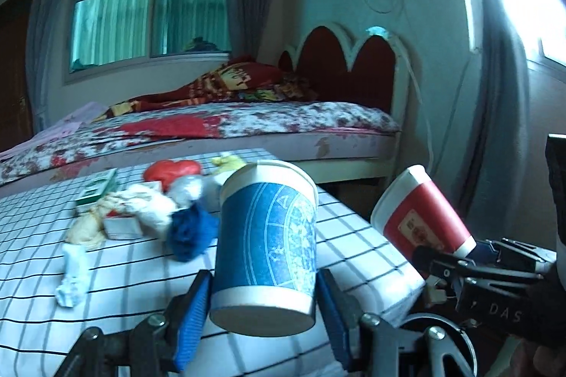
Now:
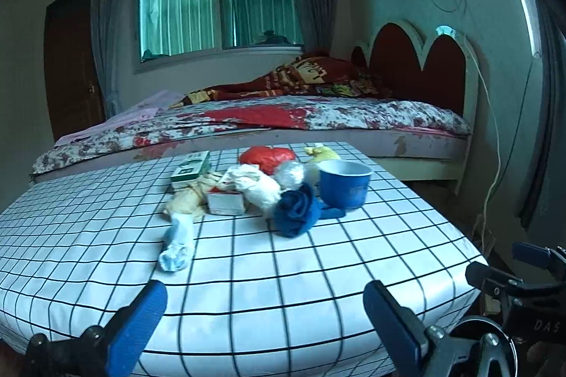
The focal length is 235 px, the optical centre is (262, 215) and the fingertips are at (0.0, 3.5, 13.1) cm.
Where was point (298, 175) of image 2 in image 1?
[194, 191]
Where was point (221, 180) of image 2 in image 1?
[119, 201]
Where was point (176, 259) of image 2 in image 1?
[70, 293]
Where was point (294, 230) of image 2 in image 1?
[186, 254]
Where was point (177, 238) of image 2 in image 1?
[70, 271]
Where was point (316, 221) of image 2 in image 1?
[211, 240]
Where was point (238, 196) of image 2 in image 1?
[132, 219]
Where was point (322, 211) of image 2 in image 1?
[217, 229]
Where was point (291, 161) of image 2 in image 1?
[190, 176]
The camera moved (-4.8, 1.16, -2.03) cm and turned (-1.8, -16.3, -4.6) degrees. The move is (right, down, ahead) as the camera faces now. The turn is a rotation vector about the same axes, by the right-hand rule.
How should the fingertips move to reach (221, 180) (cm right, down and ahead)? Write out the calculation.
In image 1: (119, 201)
Lens distortion: too large to triangulate
Depth by eye ≈ 35.3 cm
Right of the camera ≈ -6.4 cm
Down from the camera ≈ -5.4 cm
Offset = (right, down, depth) - fingertips = (-6.4, -5.4, 35.3) - (0.0, 3.5, 13.1) = (-6.4, -8.9, 22.2) cm
If I closed now, would that point be between the fingertips? no
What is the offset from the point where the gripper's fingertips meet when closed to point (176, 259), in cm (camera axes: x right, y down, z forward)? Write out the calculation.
In image 1: (70, 293)
Lens distortion: too large to triangulate
Depth by eye ≈ 23.1 cm
Right of the camera ≈ -9.0 cm
Down from the camera ≈ 4.6 cm
Offset = (right, down, depth) - fingertips = (-9.0, 4.6, 23.1) - (0.0, 3.5, 13.1) = (-9.0, 1.1, 10.0) cm
If I closed now, would that point be between the fingertips? no
